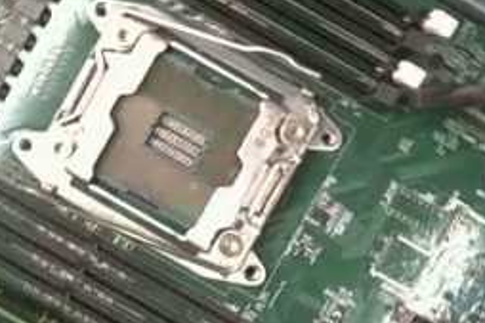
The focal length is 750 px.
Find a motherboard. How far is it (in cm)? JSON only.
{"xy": [90, 174], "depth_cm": 27.0}
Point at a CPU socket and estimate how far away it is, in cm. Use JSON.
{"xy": [176, 142], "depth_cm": 27.3}
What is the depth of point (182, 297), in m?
0.270
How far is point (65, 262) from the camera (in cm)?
27.2
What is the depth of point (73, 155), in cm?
27.2
